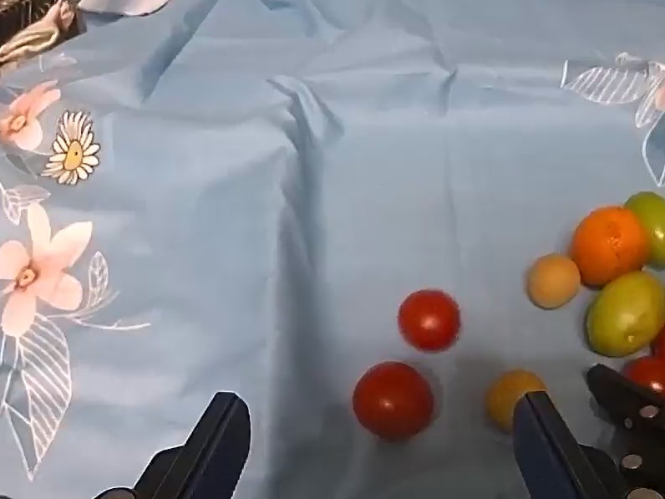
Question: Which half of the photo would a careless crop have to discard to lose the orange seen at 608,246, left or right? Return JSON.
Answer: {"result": "right"}

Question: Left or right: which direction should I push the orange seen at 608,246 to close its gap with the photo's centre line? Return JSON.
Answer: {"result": "left"}

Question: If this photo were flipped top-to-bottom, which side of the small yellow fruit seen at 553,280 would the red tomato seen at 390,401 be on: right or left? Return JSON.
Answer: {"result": "left"}

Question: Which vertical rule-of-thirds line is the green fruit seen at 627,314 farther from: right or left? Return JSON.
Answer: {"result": "left"}

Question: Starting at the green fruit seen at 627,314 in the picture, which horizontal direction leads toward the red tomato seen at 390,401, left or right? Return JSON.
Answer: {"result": "left"}

